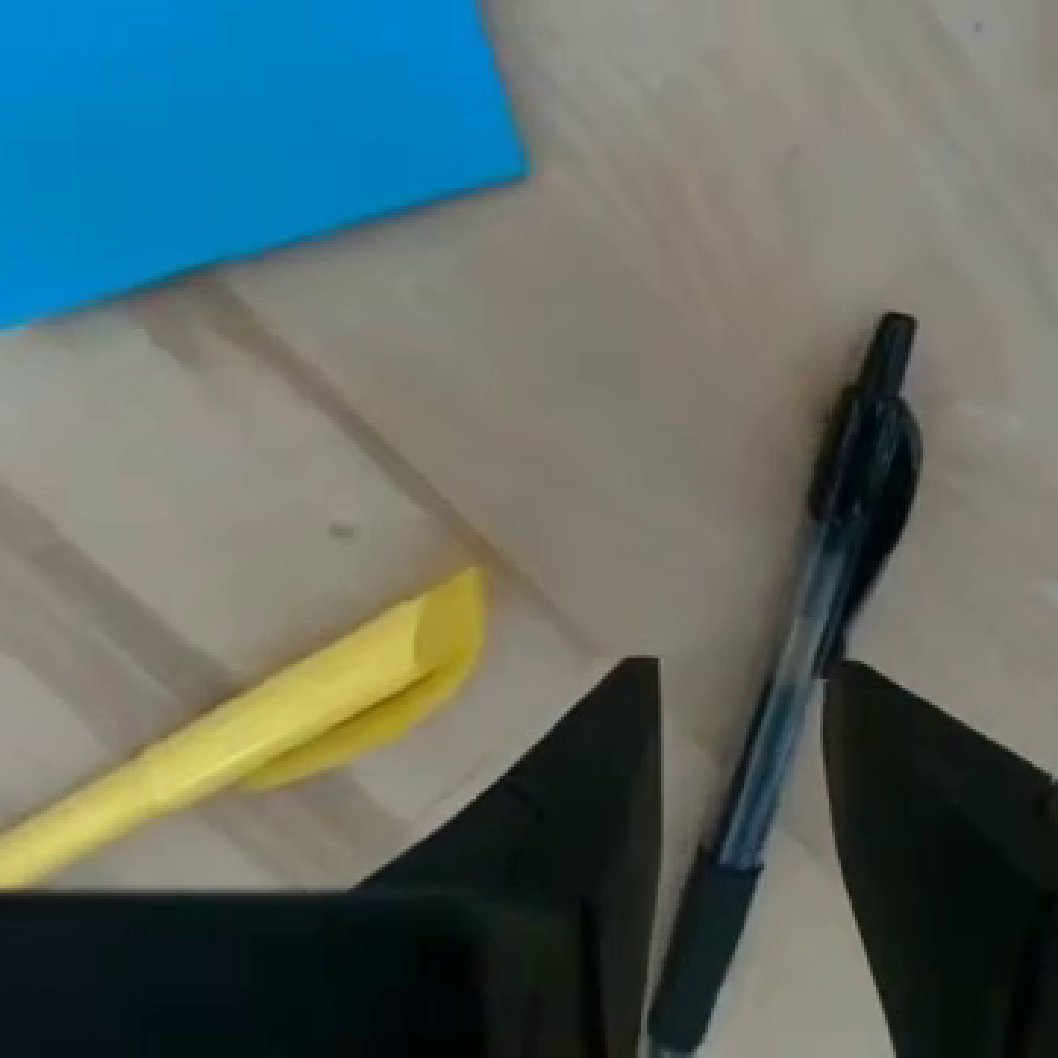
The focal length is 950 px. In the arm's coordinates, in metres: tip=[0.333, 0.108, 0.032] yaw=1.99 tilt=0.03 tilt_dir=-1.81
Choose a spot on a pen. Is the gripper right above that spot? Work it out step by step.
Pen: pixel (865, 474)
Going straight down, the gripper lands at: (719, 567)
Gap right in the image ~ 0.019 m
Gap up in the image ~ 0.017 m
Image right, in the arm's axes = (cos(yaw), sin(yaw)) = (cos(1.99), sin(1.99)) = (-0.407, 0.913)
Image up, in the arm's axes = (-sin(yaw), cos(yaw)) = (-0.913, -0.407)
Move = gap right * image right + gap up * image up = 0.019 * (-0.407, 0.913) + 0.017 * (-0.913, -0.407) = (-0.023, 0.010) m
New position = tip + move = (0.333, 0.108) + (-0.023, 0.010) = (0.310, 0.118) m
Length of the move = sqrt((-0.023)**2 + 0.010**2) = 0.025 m
Lined up (within 0.02 m)? 0.025 >= 0.02, so no
